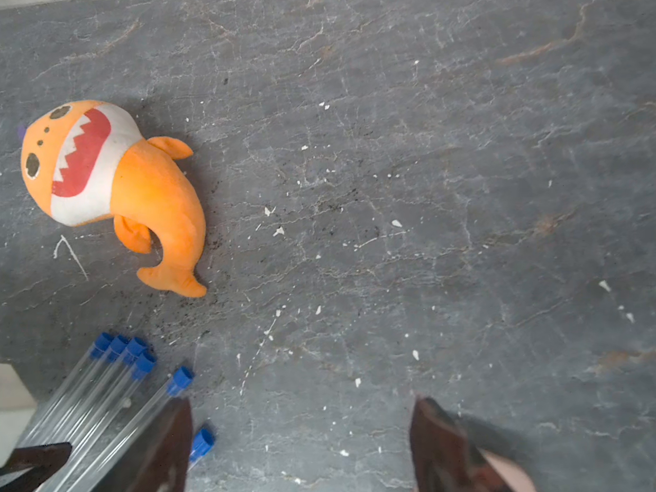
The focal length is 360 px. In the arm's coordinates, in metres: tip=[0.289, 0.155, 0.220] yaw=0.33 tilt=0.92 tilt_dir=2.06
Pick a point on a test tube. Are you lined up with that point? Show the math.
Test tube: at (174, 386)
Going straight down, the gripper lands at: (361, 398)
Gap right in the picture ≈ -0.156 m
Gap up in the picture ≈ 0.006 m
Picture right, in the arm's axes = (cos(yaw), sin(yaw)) = (cos(0.33), sin(0.33)) = (0.946, 0.324)
Picture up, in the arm's axes = (-sin(yaw), cos(yaw)) = (-0.324, 0.946)
Move = gap right * picture right + gap up * picture up = -0.156 * (0.946, 0.324) + 0.006 * (-0.324, 0.946) = (-0.150, -0.045) m
Goal = tip + move = (0.289, 0.155) + (-0.150, -0.045) = (0.139, 0.110) m
Distance to move = sqrt((-0.150)^2 + (-0.045)^2) = 0.157 m
Lined up (within 0.02 m)? 0.157 >= 0.02, so no
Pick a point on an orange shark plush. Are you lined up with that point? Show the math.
Orange shark plush: at (97, 173)
Going straight down, the gripper lands at: (361, 398)
Gap right in the picture ≈ -0.223 m
Gap up in the picture ≈ 0.168 m
Picture right, in the arm's axes = (cos(yaw), sin(yaw)) = (cos(0.33), sin(0.33)) = (0.946, 0.324)
Picture up, in the arm's axes = (-sin(yaw), cos(yaw)) = (-0.324, 0.946)
Move = gap right * picture right + gap up * picture up = -0.223 * (0.946, 0.324) + 0.168 * (-0.324, 0.946) = (-0.265, 0.087) m
Goal = tip + move = (0.289, 0.155) + (-0.265, 0.087) = (0.024, 0.242) m
Distance to move = sqrt((-0.265)^2 + 0.087^2) = 0.279 m
Lined up (within 0.02 m)? 0.279 >= 0.02, so no
